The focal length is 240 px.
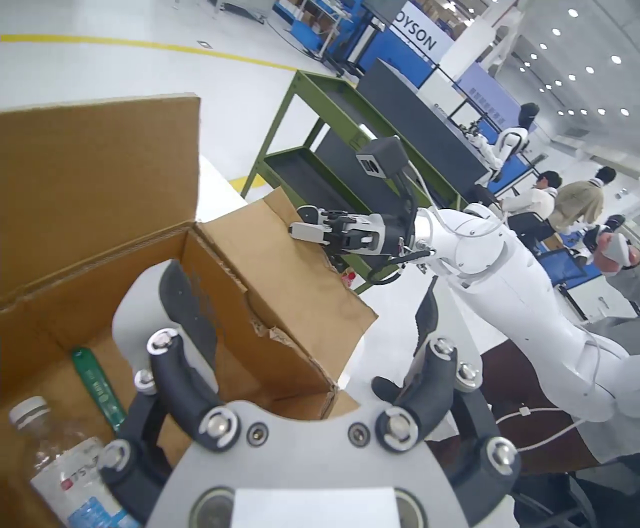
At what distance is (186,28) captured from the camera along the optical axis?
2083mm

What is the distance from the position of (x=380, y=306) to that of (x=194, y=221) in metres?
1.486

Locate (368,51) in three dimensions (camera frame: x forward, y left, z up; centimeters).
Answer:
(397.4, -98.7, 376.4)

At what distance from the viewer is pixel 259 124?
190.8cm

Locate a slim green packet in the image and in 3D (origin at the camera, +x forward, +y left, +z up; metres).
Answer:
(97,387), at (0.253, 0.242, -0.137)

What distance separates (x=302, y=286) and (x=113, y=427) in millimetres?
261

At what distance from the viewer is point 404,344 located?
1516 mm

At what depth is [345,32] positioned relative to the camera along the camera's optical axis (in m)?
3.578

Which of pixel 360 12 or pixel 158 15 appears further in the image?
pixel 360 12

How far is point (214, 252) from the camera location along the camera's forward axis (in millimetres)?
252

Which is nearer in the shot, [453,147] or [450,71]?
[453,147]

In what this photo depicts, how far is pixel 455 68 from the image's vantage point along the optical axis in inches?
169.55

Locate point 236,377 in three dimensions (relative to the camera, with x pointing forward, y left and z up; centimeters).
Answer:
(34.3, 11.0, -16.1)

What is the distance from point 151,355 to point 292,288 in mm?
202

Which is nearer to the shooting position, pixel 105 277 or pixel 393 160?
pixel 105 277

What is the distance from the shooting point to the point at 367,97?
3.562 feet

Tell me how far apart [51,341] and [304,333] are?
0.816 ft

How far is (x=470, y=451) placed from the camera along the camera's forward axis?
0.065m
